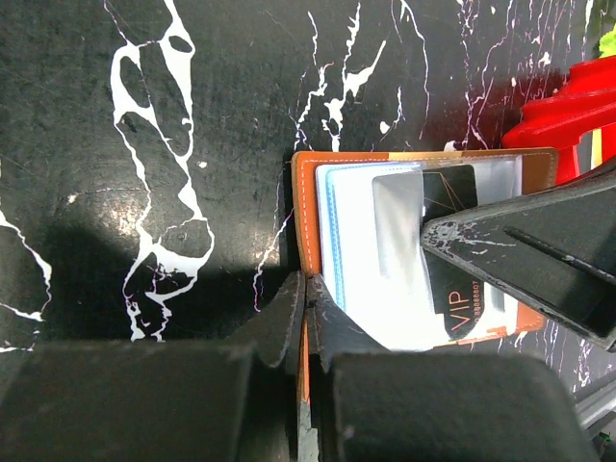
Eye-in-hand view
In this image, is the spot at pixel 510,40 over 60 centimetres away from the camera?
Nope.

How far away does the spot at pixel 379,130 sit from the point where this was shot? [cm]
17.6 centimetres.

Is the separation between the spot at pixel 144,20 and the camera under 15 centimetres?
Yep.

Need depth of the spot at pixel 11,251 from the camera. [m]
0.096 metres.

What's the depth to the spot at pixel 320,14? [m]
0.149 metres.

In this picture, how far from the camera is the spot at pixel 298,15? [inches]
5.6 inches.

